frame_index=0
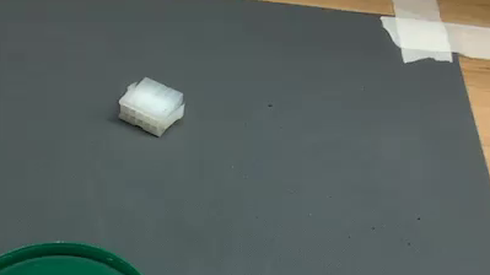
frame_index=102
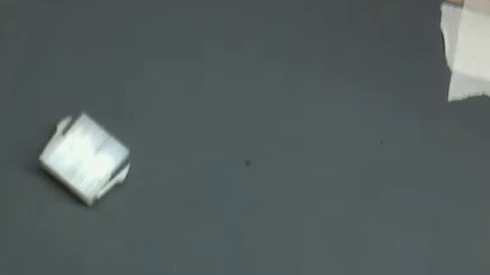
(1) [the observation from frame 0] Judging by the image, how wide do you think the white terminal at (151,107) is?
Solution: 3.0 cm
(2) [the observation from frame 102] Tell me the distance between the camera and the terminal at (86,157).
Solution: 27.6 cm
